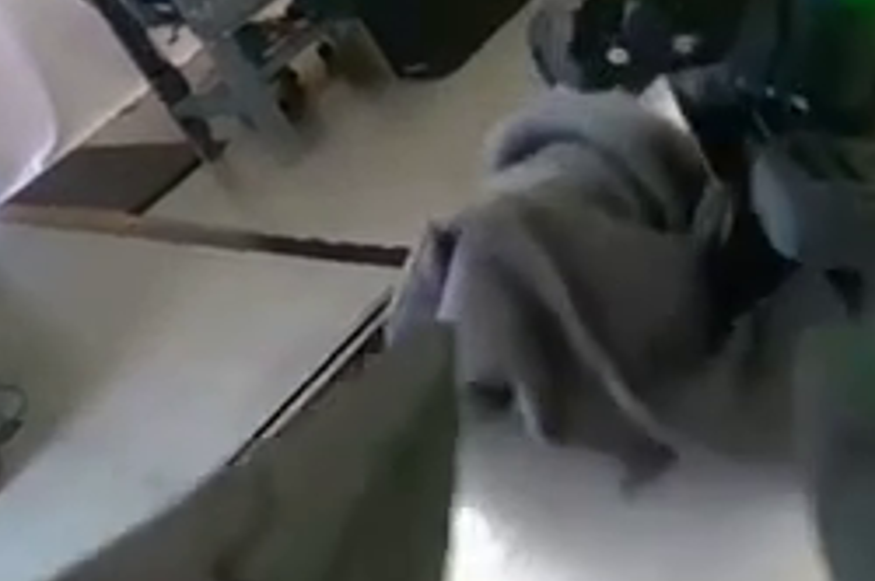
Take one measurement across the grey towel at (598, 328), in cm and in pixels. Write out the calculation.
Physical size ≈ 9.3 cm
Opposite edges: (530, 426), (709, 171)
Size in the image = √((709 − 530)² + (426 − 171)²) = 312 px
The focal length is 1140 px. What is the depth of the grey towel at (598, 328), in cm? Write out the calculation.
Depth = focal length × physical size / size in the image = 1140 × 9.3 / 312 = 34.0 cm
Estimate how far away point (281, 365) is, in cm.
261.1
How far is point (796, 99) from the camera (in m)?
0.331
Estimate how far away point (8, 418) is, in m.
3.128
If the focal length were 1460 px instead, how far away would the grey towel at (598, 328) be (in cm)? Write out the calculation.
Depth = focal length × physical size / size in the image = 1460 × 9.3 / 312 = 43.5 cm
